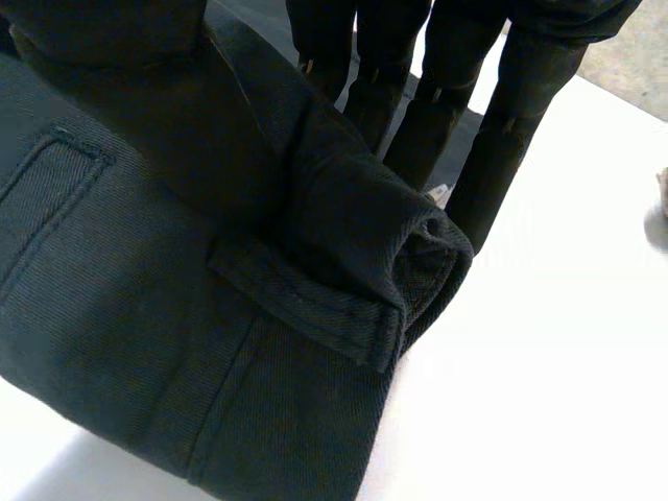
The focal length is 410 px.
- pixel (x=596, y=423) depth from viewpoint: 18.4cm
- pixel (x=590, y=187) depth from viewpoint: 33.2cm
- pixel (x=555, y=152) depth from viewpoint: 35.8cm
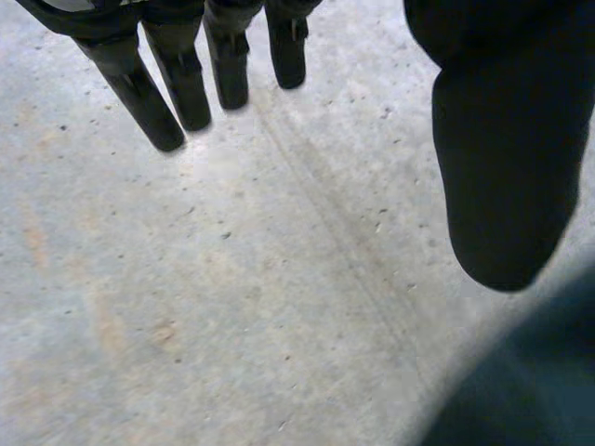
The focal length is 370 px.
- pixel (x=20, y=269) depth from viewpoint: 44.0cm
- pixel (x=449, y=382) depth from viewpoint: 43.5cm
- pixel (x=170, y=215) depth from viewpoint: 48.6cm
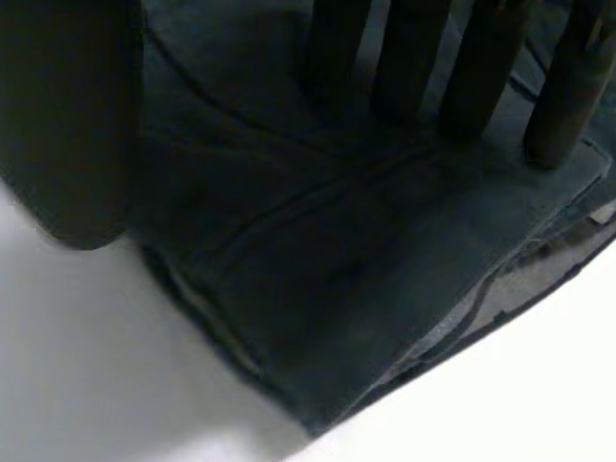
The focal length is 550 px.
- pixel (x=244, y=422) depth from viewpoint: 12.8cm
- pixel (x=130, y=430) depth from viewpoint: 11.4cm
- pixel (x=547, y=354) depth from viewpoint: 23.6cm
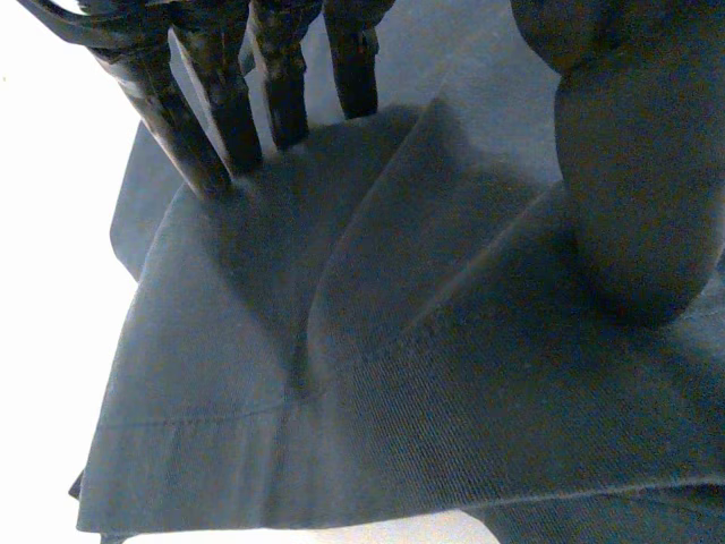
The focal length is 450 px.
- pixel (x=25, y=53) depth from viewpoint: 57.3cm
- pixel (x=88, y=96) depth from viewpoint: 63.0cm
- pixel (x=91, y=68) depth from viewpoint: 61.7cm
